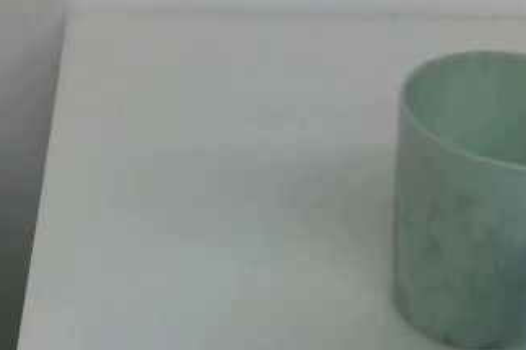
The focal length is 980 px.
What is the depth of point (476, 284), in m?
0.344
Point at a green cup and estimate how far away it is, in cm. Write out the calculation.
Pixel: (515, 142)
Edges: (507, 346), (523, 56)
Span in pixels = √((523 − 507)² + (346 − 56)²) = 290 px
Real span ≈ 10.7 cm
Distance = focal length × real span / span in pixels = 980 × 10.7 / 290 = 36.2 cm
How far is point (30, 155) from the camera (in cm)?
67.4
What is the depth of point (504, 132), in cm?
37.7
